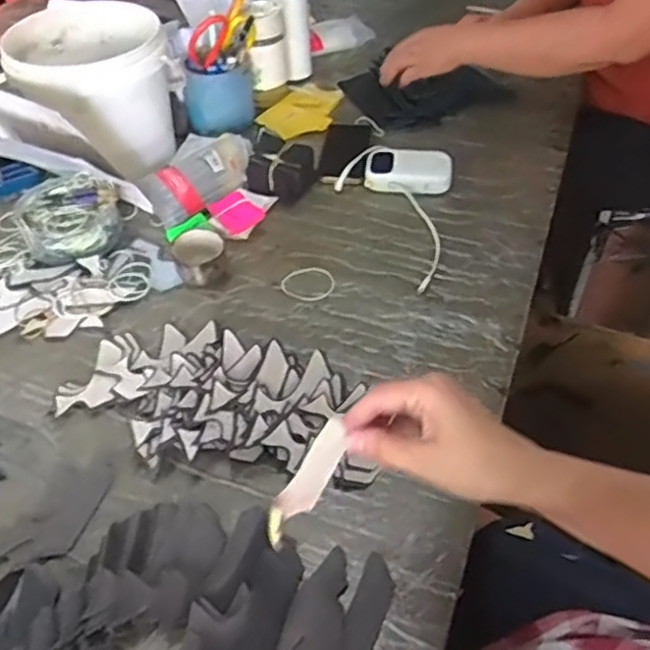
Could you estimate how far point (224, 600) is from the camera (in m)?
0.54

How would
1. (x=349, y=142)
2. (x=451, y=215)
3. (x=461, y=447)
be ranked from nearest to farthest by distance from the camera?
(x=461, y=447) → (x=451, y=215) → (x=349, y=142)

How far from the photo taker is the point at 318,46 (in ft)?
3.85

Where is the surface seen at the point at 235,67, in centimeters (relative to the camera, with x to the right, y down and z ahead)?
(-13.4, -38.6, 96.0)

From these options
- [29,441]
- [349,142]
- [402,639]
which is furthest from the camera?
[349,142]

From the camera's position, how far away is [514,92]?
1.05 meters

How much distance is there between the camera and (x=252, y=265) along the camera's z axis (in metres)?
0.82

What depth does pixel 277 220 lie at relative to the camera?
2.908 feet

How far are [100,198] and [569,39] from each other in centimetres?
75.1

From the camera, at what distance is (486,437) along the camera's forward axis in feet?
1.38

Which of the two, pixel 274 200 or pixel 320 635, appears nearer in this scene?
pixel 320 635

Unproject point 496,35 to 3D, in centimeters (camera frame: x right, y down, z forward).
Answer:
(28.0, -47.3, 104.0)

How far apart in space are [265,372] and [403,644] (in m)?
0.28

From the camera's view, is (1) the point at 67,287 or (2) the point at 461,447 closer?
(2) the point at 461,447

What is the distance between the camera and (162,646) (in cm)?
53.6

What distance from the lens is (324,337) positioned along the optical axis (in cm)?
74.2

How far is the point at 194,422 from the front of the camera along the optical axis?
24.83 inches

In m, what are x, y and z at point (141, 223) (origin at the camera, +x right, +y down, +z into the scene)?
(-0.252, -0.141, 0.901)

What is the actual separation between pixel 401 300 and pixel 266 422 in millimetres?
234

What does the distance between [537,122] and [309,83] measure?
398 mm

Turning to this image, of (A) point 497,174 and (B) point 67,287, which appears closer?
(B) point 67,287

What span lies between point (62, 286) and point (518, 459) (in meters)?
0.59

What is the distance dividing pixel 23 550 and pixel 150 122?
0.59 meters
